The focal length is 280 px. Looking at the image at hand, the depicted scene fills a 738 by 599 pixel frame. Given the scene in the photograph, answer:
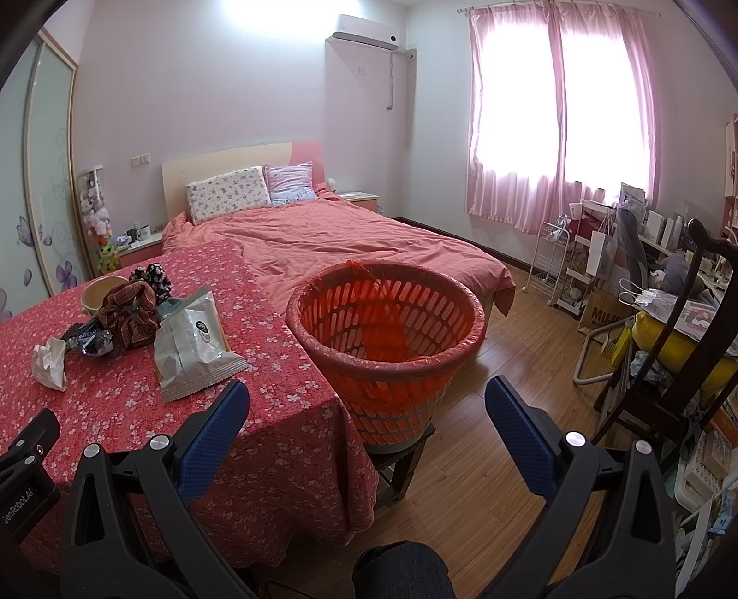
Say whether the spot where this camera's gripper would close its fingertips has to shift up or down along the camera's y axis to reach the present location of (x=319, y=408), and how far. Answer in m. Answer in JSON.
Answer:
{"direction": "down", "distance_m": 0.051}

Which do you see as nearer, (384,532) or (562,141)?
(384,532)

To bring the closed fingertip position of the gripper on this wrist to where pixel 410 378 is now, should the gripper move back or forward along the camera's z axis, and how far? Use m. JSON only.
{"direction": "forward", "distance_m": 0.140}

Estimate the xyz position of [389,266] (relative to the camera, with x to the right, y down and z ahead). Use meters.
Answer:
(0.033, -0.057, 0.475)

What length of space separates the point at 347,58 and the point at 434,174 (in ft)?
5.023

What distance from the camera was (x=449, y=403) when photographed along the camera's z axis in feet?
3.357

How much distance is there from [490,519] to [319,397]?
786 mm

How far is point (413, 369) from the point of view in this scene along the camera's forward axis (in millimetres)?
270

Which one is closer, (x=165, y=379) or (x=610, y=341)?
(x=165, y=379)

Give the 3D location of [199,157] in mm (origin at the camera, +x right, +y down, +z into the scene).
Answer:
(-1321, -1106, 1713)

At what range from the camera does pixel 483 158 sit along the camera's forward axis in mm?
2120

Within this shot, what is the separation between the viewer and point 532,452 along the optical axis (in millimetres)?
66

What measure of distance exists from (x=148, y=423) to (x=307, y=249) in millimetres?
1126

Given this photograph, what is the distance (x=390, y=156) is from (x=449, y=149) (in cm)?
69.5

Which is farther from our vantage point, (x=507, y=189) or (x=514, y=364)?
(x=507, y=189)

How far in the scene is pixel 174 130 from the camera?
1.525 metres

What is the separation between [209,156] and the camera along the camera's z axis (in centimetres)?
175.8

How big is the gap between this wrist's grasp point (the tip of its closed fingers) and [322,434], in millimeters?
134

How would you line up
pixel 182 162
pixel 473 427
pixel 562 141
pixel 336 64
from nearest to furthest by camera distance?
pixel 473 427, pixel 562 141, pixel 182 162, pixel 336 64

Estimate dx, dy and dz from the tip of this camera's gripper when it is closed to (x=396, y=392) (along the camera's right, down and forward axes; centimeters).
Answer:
(2.7, 5.9, 15.5)

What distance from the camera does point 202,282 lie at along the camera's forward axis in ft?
1.337

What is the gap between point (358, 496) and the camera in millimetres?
286

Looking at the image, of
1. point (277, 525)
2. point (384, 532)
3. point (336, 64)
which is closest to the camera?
point (277, 525)

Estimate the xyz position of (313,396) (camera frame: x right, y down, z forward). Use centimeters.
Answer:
(-4.7, 7.9, 22.3)

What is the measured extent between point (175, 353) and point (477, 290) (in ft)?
3.402

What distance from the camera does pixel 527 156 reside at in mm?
1788

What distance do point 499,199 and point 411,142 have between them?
1.253 meters
